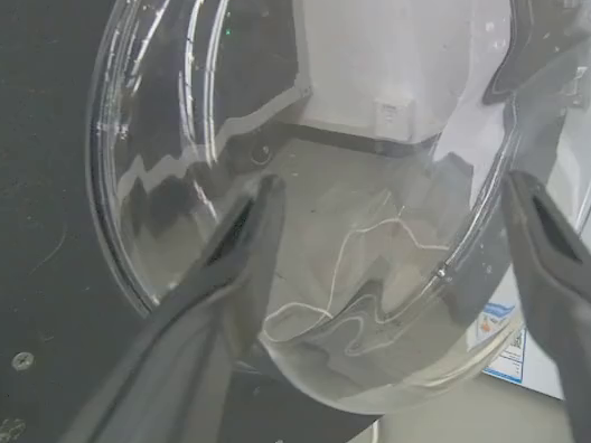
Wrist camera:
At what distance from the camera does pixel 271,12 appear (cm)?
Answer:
Somewhere near 22.1 cm.
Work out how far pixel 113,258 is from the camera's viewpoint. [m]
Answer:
It's roughly 0.248 m from the lens.
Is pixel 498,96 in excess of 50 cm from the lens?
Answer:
no
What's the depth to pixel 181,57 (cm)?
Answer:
Approximately 21.7 cm.
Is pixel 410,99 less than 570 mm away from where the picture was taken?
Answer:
yes
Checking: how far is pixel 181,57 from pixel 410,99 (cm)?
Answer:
The distance is about 10.8 cm.
